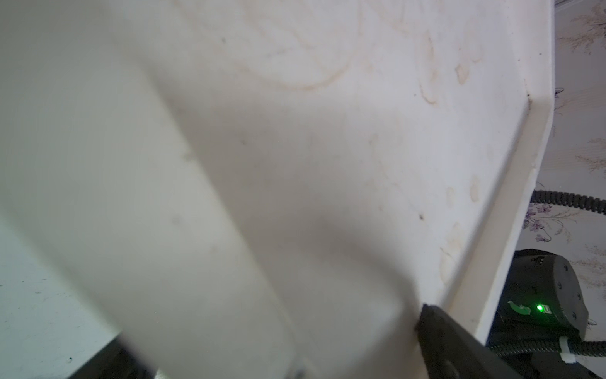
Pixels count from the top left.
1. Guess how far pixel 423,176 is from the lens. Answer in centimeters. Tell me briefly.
The distance from the camera to pixel 423,176 is 10.6 cm.
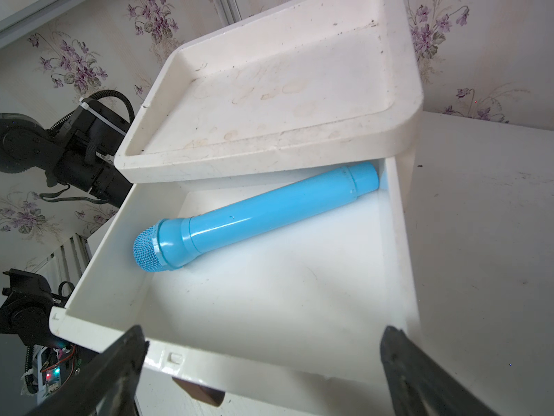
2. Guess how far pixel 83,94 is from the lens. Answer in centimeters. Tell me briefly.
The distance from the camera to pixel 83,94 is 53.4 cm.
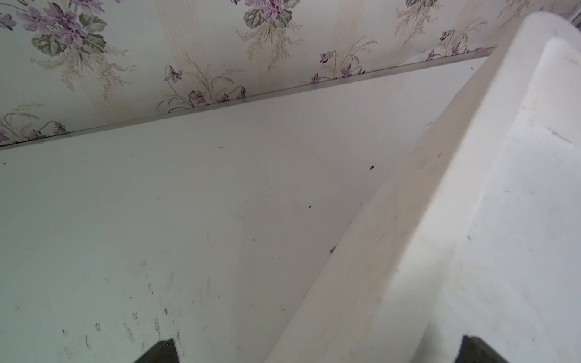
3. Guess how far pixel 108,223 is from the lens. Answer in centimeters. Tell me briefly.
The distance from the camera to pixel 108,223 is 35.3 cm.
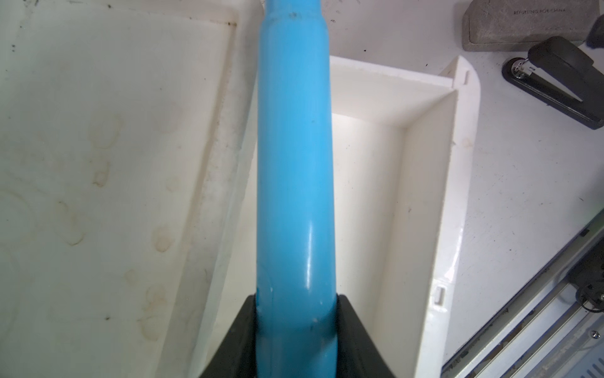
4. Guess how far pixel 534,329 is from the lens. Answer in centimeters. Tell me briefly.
The distance from the camera to pixel 534,329 is 30.2 cm.
